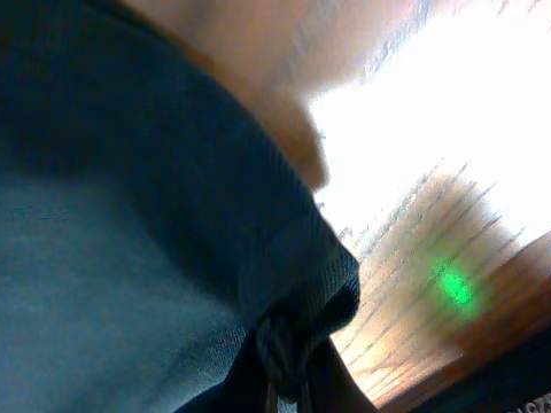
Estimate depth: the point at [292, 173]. 9 centimeters
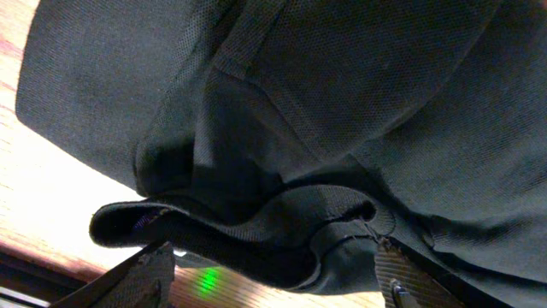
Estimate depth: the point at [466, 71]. 10 centimeters
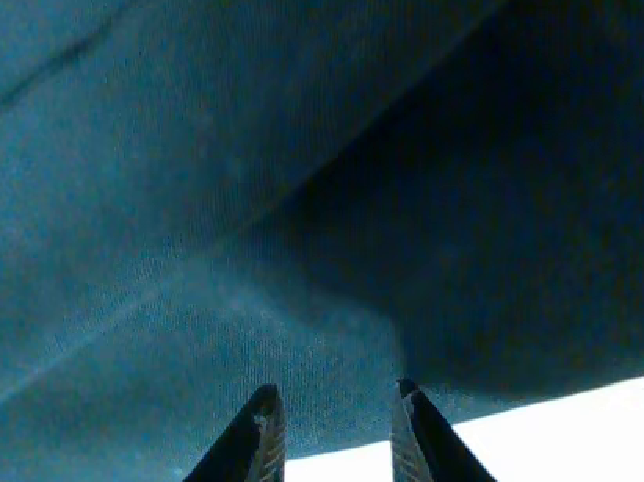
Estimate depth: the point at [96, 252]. 14 centimeters
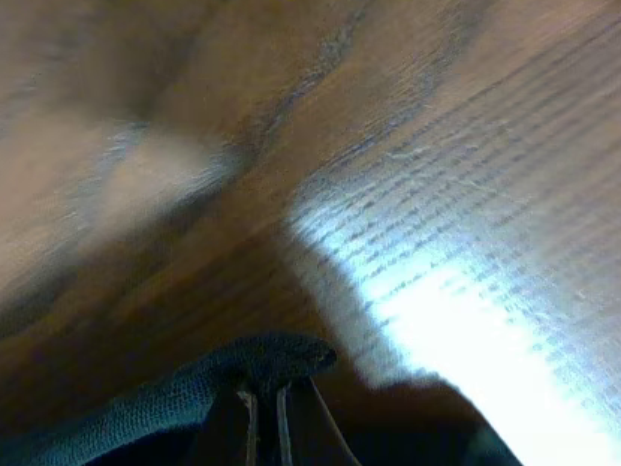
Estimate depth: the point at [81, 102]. 11 centimeters
